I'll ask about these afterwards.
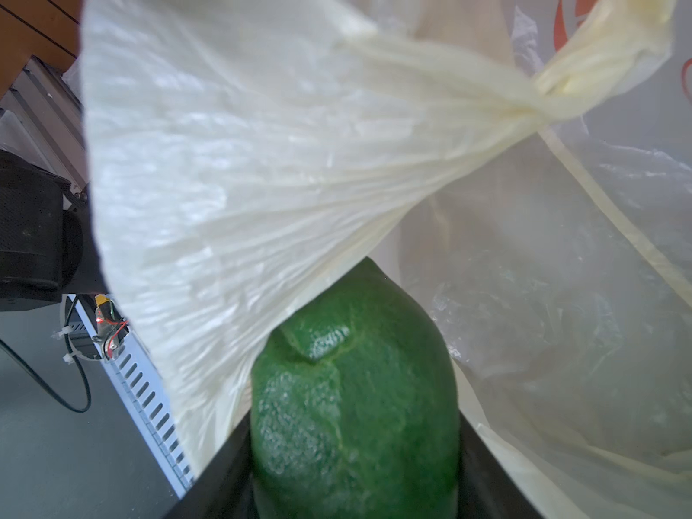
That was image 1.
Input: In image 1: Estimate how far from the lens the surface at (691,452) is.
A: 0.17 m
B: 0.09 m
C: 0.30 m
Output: A
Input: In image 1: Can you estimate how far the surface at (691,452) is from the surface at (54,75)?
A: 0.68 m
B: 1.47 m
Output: A
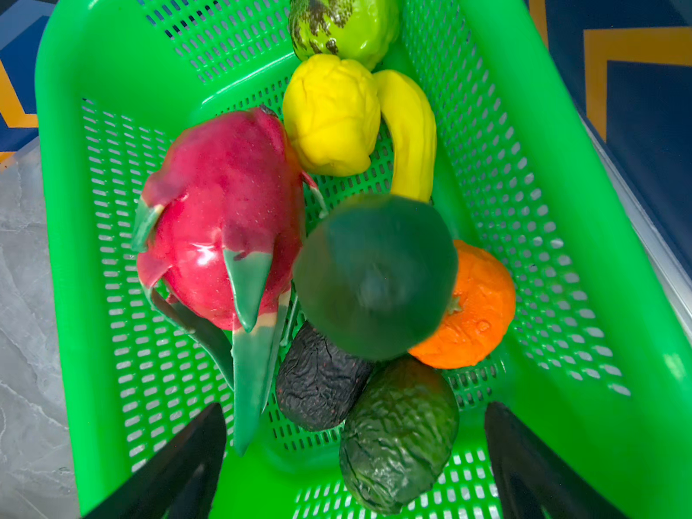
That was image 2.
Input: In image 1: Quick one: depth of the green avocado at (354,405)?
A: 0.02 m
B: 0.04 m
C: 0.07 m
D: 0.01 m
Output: C
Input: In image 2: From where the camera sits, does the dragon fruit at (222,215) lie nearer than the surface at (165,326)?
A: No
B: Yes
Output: B
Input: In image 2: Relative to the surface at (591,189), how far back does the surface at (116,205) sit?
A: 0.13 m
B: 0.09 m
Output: B
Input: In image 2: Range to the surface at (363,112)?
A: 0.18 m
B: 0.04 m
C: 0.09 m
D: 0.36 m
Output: A
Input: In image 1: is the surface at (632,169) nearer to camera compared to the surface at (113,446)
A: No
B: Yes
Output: B
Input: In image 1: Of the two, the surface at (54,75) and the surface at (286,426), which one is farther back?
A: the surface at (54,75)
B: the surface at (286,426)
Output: A
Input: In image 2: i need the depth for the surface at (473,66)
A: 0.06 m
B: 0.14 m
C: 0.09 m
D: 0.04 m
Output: B
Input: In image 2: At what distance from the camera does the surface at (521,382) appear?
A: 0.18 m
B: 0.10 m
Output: A
